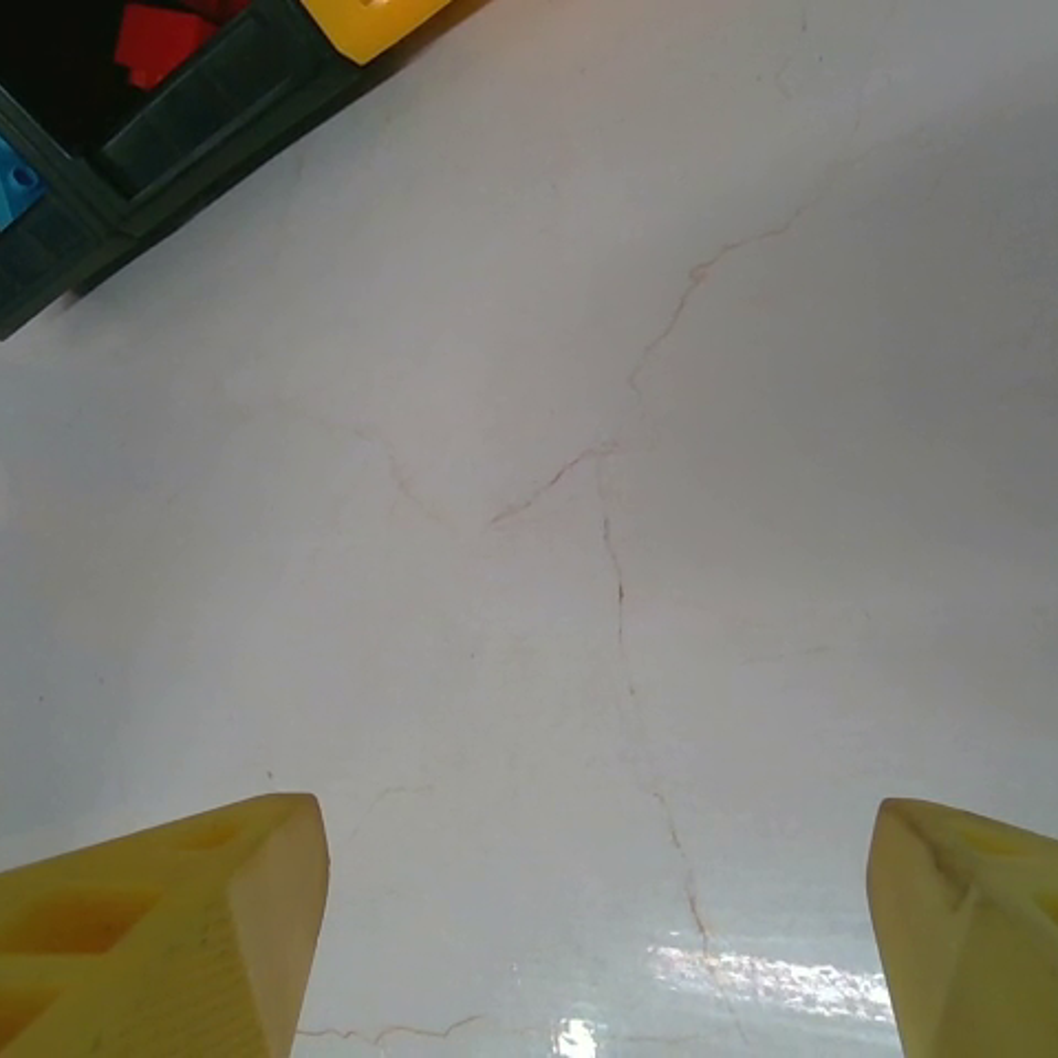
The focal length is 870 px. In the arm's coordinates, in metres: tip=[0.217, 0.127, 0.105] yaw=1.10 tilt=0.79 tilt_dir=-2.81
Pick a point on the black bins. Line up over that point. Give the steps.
Black bins: pixel (87, 179)
Spot straight below the gripper: (877, 721)
Offset right in the picture ≈ -0.242 m
Offset up in the picture ≈ 0.157 m
Picture right, in the arm's axes = (cos(yaw), sin(yaw)) = (cos(1.10), sin(1.10)) = (0.454, 0.891)
Picture up, in the arm's axes = (-sin(yaw), cos(yaw)) = (-0.891, 0.454)
Move = offset right * picture right + offset up * picture up = -0.242 * (0.454, 0.891) + 0.157 * (-0.891, 0.454) = (-0.250, -0.144) m
Target = tip + move = (0.217, 0.127) + (-0.250, -0.144) = (-0.033, -0.017) m
Length of the move = sqrt((-0.250)^2 + (-0.144)^2) = 0.289 m
Lined up already (within 0.02 m)? 0.289 >= 0.02, so no
